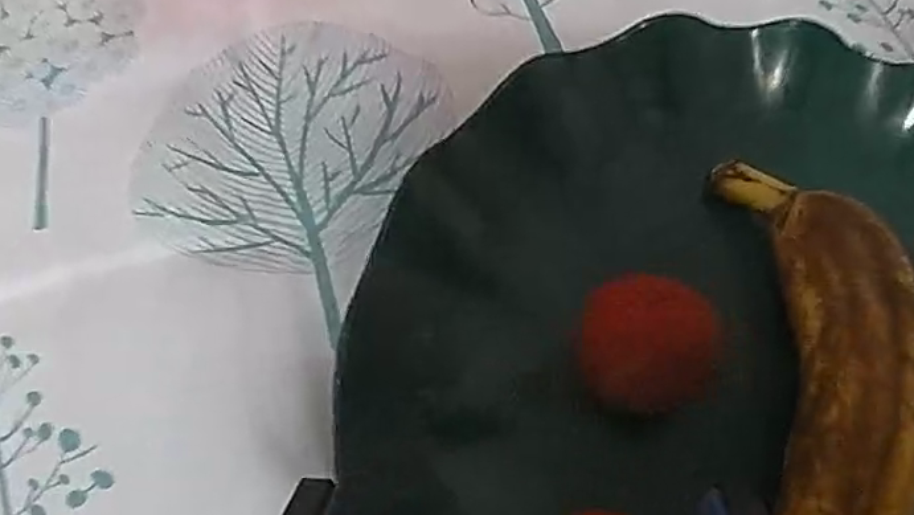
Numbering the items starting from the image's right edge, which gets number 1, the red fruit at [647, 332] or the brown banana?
the brown banana
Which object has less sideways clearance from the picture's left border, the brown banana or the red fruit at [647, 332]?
the red fruit
